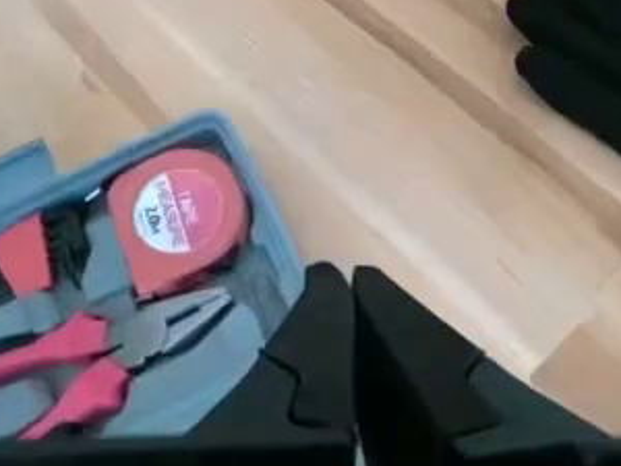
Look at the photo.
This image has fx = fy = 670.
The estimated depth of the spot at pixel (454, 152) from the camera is 31.8 cm.
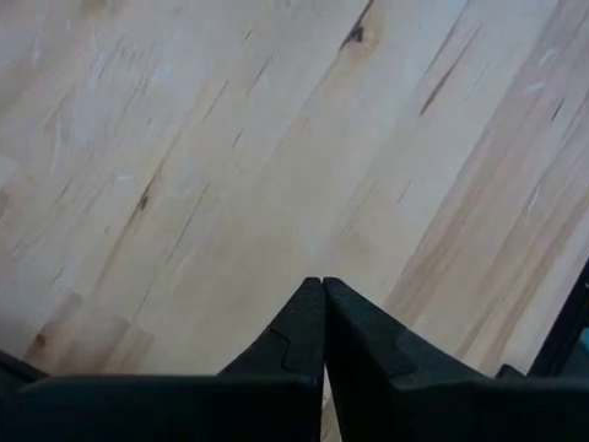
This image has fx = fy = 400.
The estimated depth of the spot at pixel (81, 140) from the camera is 16.3 cm.
